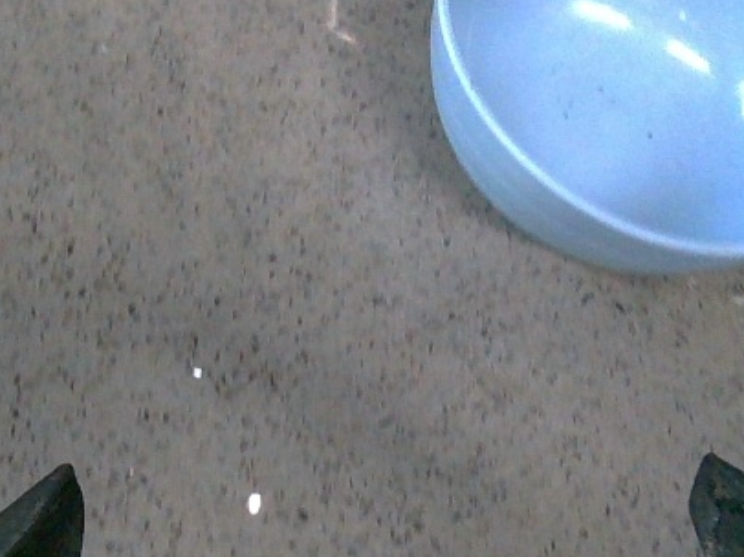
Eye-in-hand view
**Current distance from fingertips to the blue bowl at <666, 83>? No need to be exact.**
I'd put it at 23 cm.

